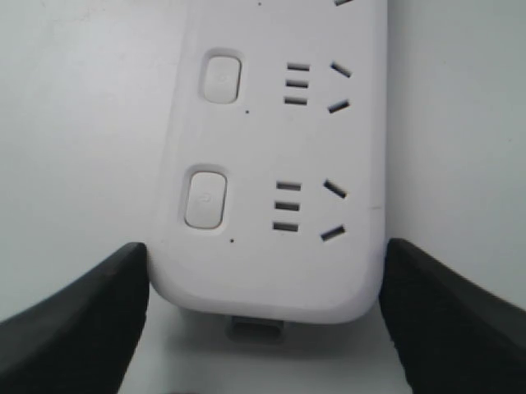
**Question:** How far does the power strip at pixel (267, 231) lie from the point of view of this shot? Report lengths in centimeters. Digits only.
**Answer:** 10.5

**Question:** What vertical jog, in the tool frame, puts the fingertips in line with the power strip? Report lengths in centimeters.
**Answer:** up 2.2

